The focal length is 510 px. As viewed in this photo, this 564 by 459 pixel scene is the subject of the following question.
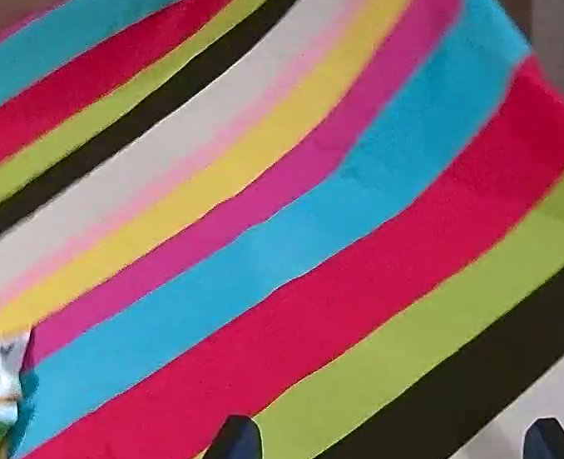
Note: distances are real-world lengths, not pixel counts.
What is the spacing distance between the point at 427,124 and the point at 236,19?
0.255 m

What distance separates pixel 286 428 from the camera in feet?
0.853

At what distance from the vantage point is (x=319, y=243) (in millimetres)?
352

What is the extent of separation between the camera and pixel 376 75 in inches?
15.40

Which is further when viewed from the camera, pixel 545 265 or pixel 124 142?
pixel 124 142

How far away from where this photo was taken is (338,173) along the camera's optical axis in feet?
1.290

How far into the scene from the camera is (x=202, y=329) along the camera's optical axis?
12.75 inches

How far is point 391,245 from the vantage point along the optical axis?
335 mm

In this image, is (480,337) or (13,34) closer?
(480,337)

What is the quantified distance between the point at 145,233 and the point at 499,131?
282mm

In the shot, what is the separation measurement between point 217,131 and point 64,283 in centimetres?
18.6

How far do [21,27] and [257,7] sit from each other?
0.883 ft

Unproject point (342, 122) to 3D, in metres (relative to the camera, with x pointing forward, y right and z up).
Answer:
(0.406, 0.046, 0.087)

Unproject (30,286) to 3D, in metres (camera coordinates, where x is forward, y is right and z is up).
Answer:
(0.399, -0.218, -0.041)

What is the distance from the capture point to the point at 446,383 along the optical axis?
10.07 inches

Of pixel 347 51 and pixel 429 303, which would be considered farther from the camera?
pixel 347 51

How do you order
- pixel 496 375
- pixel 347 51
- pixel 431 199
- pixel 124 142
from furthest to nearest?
pixel 124 142 → pixel 347 51 → pixel 431 199 → pixel 496 375

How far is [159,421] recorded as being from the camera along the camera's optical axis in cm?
28.2

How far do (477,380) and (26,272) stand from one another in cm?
37.4

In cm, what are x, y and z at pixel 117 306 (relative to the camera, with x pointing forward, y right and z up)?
(35.6, -12.1, -5.3)

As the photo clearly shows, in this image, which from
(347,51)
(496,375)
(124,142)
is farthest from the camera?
(124,142)

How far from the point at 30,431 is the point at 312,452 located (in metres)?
0.195

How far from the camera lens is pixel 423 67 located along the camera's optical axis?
1.203 feet
